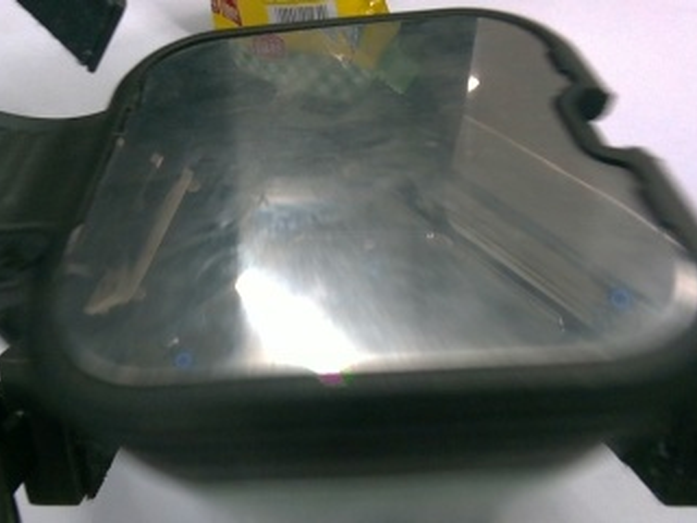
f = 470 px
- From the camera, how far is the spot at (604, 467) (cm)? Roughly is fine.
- 12 centimeters.
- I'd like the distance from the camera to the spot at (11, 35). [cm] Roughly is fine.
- 27 centimeters.
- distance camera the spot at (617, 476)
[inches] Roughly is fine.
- 5 inches.
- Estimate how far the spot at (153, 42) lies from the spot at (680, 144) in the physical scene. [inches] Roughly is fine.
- 10 inches.
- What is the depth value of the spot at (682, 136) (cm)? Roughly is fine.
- 19 centimeters.
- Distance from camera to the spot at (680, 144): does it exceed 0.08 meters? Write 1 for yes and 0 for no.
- 1
